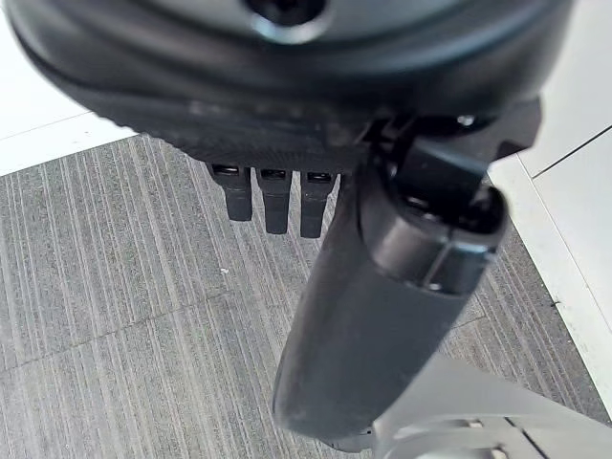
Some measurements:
- the spot at (498, 347) camera depth (meters): 0.578
- the spot at (132, 436) camera depth (meters): 0.545
- the spot at (574, 64) camera depth (meters): 0.424
- the spot at (581, 41) camera depth (meters): 0.402
- the spot at (59, 196) camera depth (meters): 0.640
- the spot at (16, 135) camera depth (meters): 0.585
